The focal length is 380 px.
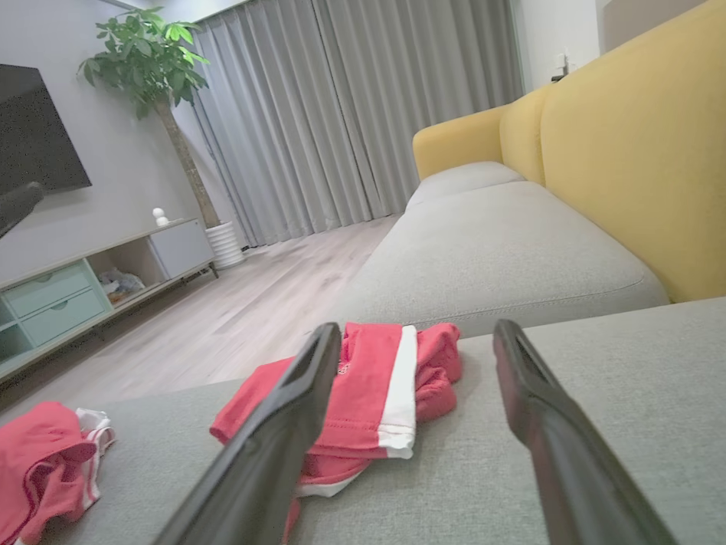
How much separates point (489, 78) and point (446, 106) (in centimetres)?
41.3

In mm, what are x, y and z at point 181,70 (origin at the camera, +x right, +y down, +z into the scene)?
(-1333, -1485, 3060)

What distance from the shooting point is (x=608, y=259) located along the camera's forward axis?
54.0cm

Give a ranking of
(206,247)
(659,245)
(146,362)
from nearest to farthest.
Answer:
(659,245) → (146,362) → (206,247)

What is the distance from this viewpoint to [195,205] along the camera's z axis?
3.589m

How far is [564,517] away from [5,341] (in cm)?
252.2

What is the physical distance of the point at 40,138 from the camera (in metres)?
2.388

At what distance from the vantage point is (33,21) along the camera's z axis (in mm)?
2596

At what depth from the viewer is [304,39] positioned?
3.462 m

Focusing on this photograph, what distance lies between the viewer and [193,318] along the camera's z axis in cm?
223.0

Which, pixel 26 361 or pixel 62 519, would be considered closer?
pixel 62 519

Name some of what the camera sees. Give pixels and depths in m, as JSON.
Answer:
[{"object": "TV cabinet", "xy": [51, 296], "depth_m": 1.996}, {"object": "garment", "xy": [374, 388], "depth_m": 0.264}, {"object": "yellow backrest", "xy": [686, 149], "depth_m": 0.460}]

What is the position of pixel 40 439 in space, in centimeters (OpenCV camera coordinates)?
(-29.6, 15.4, 36.2)

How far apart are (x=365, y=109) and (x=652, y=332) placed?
356.0 centimetres

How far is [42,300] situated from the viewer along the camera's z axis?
195.7 cm

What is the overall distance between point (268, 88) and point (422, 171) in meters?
1.780

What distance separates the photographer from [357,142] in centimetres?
362.8

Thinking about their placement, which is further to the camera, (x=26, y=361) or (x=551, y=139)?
(x=26, y=361)
